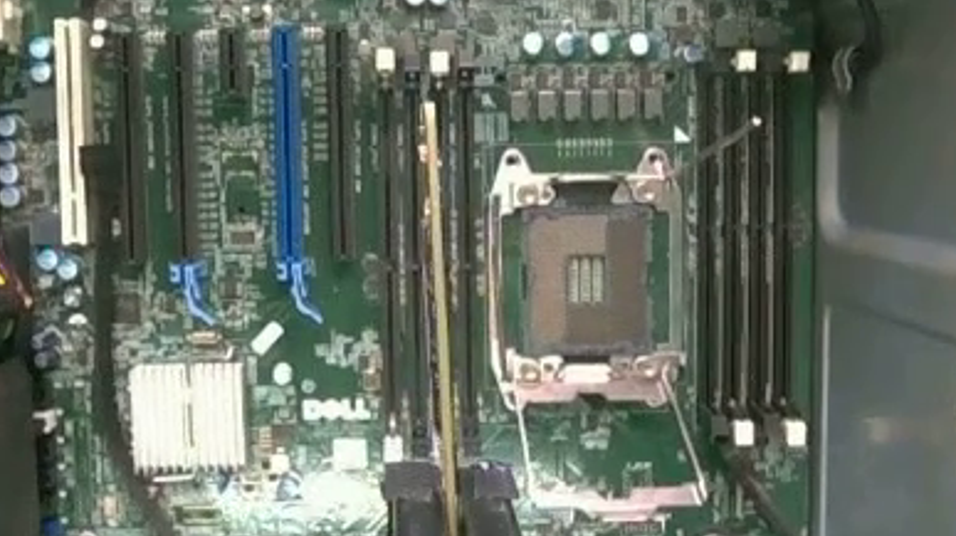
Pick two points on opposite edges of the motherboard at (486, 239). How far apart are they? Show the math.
Actual span ~ 30.8 cm
Opposite edges: (33, 265), (812, 222)
Apparent span = sqrt((812 - 33)**2 + (265 - 222)**2) = 780 px
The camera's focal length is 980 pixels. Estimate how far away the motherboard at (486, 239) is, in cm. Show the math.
Depth = focal length * actual span / apparent span = 980 * 30.8 / 780 = 38.7 cm
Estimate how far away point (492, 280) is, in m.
0.385
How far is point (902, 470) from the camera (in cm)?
32.7
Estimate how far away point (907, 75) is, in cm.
32.2
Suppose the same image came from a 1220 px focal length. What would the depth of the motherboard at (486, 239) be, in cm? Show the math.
Depth = focal length * actual span / apparent span = 1220 * 30.8 / 780 = 48.2 cm
